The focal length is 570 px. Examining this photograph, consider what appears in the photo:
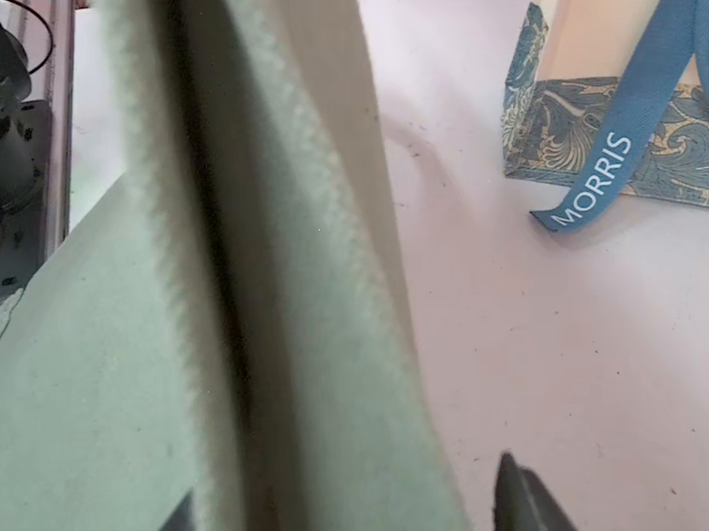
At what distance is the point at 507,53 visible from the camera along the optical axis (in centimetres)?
60.4

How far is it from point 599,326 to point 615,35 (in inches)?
7.93

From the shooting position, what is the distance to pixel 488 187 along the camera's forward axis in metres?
0.498

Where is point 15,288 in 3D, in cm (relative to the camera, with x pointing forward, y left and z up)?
(41.5, 23.7, -1.2)

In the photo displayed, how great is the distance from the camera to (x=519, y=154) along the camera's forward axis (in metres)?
0.485

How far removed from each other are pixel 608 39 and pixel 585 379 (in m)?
0.229

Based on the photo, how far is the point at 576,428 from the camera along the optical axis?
0.389 metres

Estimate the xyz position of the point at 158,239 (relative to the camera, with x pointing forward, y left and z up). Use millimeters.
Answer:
(61, 20, 3)

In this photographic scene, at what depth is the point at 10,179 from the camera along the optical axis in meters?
0.437

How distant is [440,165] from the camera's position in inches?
20.04

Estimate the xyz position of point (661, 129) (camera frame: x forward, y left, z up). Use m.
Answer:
(0.452, -0.253, 0.105)

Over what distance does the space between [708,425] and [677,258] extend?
0.428ft

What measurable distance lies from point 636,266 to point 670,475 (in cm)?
15.1

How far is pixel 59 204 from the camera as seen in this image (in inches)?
18.20

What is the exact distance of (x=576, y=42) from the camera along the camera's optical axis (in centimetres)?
40.3

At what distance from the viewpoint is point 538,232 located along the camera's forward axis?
18.67 inches
